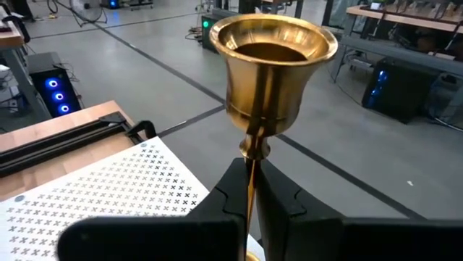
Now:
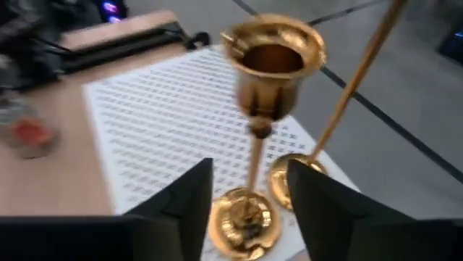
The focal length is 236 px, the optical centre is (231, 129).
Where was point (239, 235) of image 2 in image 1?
out of view
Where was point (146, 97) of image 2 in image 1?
[69, 209]
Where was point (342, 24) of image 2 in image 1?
hidden
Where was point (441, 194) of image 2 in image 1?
hidden
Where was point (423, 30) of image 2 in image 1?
[346, 90]
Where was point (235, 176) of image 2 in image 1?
out of view
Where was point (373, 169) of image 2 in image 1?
hidden
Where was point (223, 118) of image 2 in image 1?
hidden
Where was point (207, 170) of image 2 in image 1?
on the gripper
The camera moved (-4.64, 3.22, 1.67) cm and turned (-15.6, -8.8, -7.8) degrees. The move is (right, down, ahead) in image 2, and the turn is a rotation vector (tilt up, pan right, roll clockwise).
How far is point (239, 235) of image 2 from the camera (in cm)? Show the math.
Match in image 1: out of view, so can't triangulate
Estimated depth ≈ 20.8 cm
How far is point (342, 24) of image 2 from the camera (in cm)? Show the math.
Match in image 1: hidden, so can't triangulate
Estimated depth ≈ 224.9 cm
